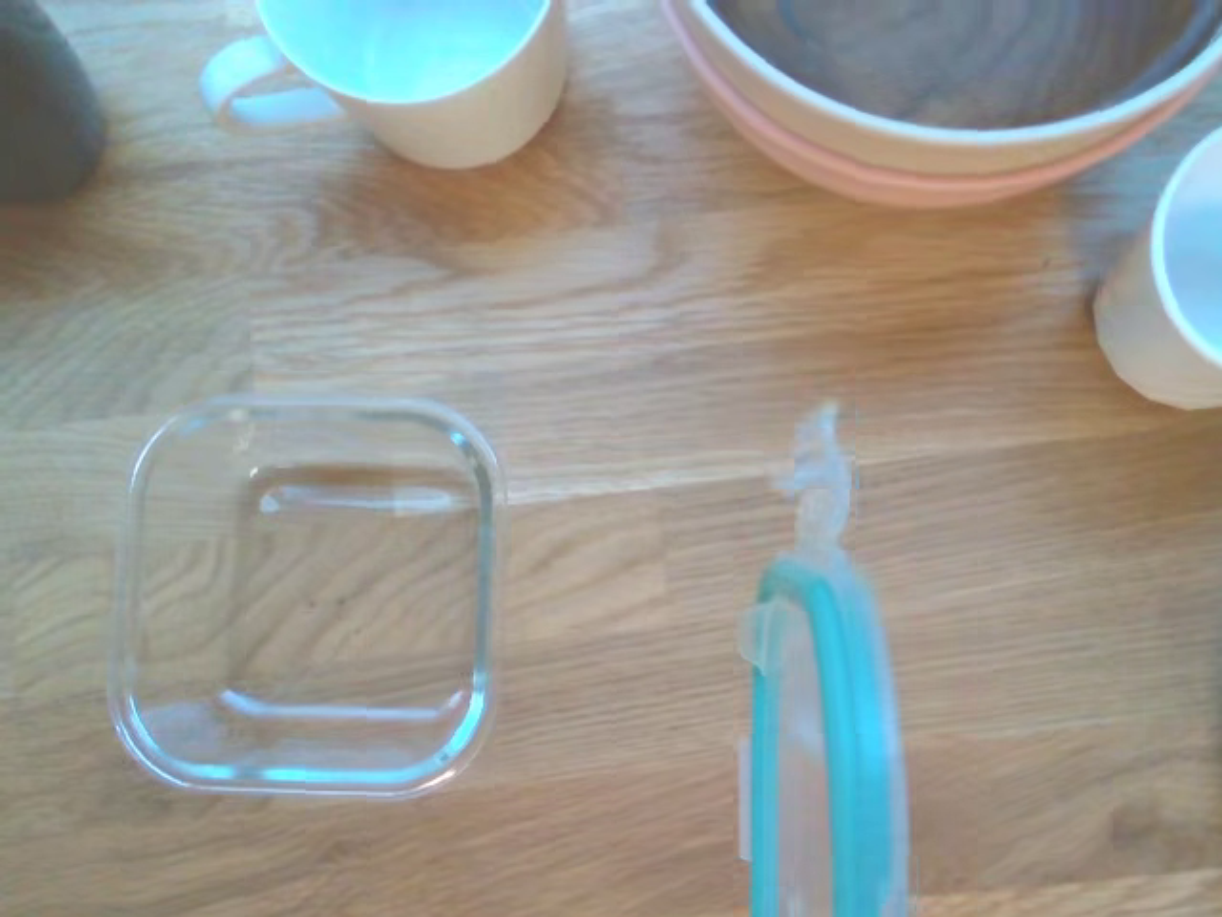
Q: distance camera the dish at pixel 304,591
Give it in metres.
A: Approx. 0.434m
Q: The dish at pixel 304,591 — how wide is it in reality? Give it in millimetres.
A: Approx. 144mm
